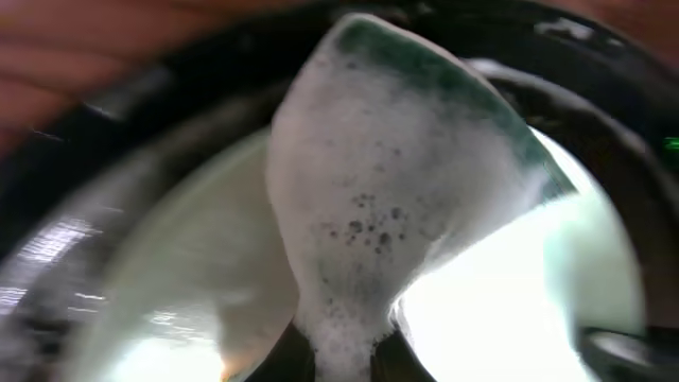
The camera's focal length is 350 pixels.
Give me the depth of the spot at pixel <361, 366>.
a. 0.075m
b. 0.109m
a

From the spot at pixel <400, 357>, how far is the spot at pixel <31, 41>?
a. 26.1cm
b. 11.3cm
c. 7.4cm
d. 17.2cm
b

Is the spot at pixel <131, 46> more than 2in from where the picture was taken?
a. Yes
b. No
a

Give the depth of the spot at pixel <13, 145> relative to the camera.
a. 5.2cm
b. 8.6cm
b

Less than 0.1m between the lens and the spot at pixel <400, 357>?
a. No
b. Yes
b

